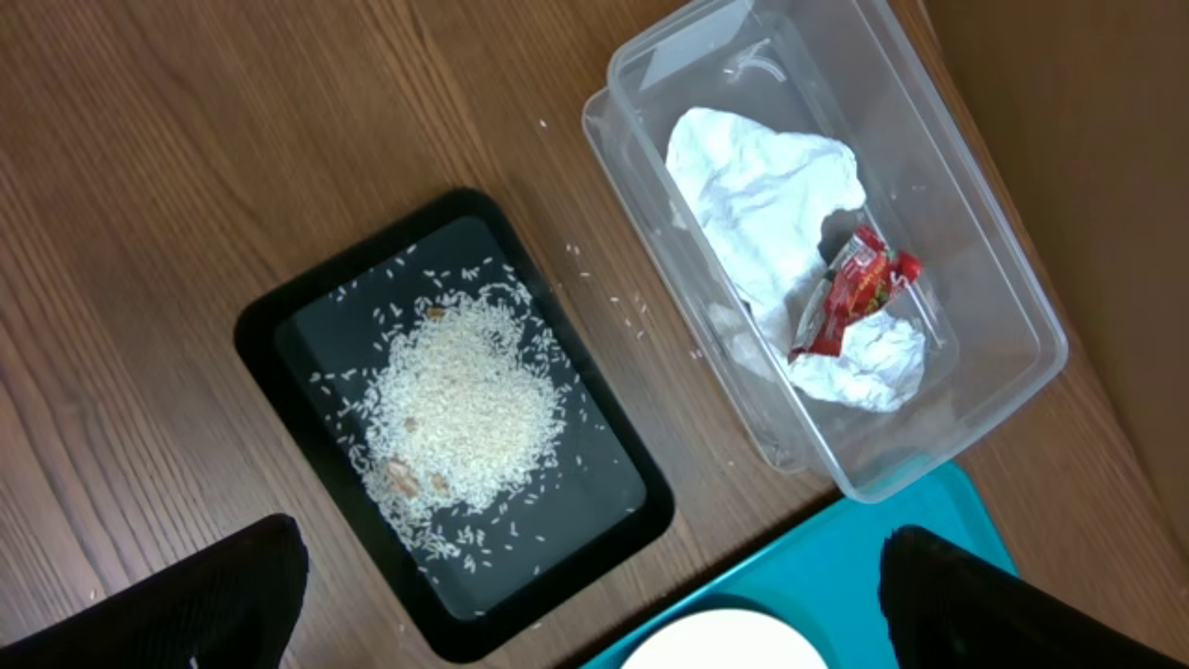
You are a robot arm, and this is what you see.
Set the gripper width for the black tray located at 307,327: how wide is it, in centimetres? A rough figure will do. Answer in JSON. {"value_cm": 20}
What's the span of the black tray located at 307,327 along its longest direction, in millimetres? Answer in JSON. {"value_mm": 289}
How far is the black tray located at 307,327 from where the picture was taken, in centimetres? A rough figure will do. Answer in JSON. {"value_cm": 41}
